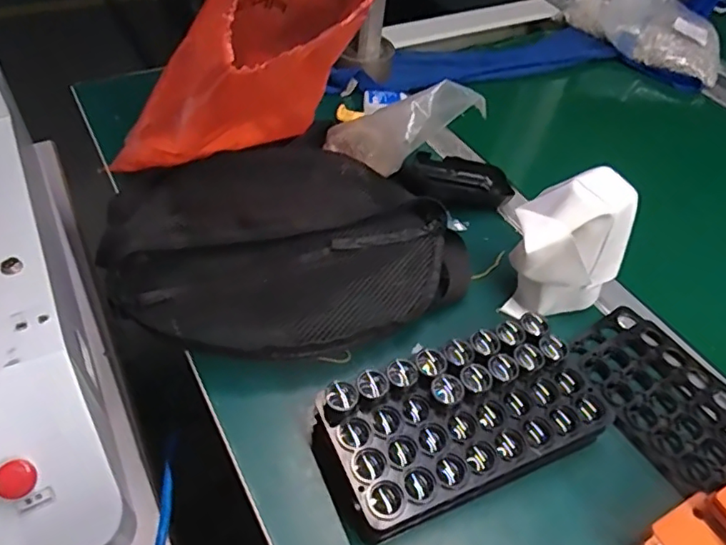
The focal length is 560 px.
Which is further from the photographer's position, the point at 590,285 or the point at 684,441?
the point at 590,285

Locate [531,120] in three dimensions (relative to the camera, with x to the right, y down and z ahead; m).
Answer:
(0.352, -0.318, 1.167)

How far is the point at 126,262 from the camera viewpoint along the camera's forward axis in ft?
1.500

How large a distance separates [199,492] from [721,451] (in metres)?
0.470

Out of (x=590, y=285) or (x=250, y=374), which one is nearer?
(x=250, y=374)

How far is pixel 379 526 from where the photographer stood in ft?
1.106

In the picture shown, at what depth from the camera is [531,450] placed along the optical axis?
0.379 meters

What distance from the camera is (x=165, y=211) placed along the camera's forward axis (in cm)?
47.7

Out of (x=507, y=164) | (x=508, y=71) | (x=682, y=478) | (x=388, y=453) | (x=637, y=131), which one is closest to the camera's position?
(x=388, y=453)

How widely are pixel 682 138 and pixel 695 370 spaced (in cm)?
52.3

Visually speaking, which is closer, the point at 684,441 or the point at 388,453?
the point at 388,453

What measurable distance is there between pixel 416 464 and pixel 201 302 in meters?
0.222

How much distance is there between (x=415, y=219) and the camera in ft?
1.704

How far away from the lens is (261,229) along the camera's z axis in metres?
0.494

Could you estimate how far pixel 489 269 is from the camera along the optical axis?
21.17 inches

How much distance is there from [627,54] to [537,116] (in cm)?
32.7

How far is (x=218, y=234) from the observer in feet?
1.583

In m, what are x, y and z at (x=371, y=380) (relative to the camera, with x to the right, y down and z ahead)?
(0.006, 0.075, 0.387)

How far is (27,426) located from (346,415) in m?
0.267

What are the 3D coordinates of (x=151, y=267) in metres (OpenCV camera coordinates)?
(-0.178, -0.004, 0.464)

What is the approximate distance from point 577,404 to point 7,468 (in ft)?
1.420

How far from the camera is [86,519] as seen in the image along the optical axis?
1.502ft

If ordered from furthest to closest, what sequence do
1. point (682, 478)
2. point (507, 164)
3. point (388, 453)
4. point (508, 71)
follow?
point (507, 164)
point (508, 71)
point (682, 478)
point (388, 453)
